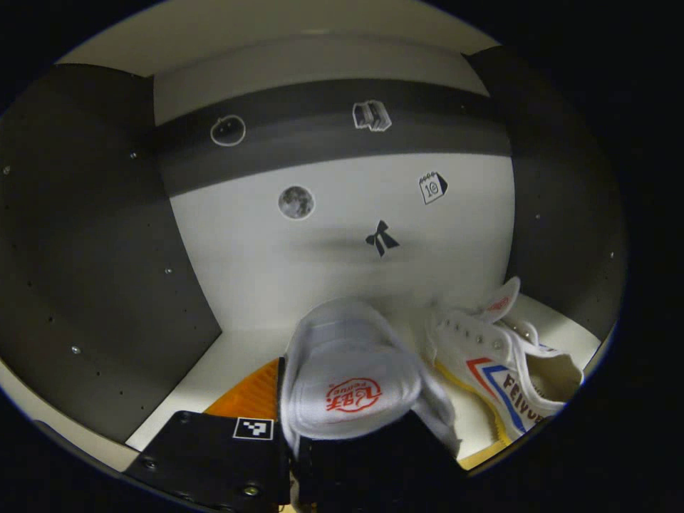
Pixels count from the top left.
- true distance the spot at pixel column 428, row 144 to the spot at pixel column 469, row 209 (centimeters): 10.4
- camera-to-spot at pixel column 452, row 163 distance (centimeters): 22.8
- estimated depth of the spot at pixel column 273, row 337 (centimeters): 27.8
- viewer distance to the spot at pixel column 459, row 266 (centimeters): 28.7
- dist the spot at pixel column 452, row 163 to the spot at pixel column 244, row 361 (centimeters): 36.0
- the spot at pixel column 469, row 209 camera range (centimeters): 25.4
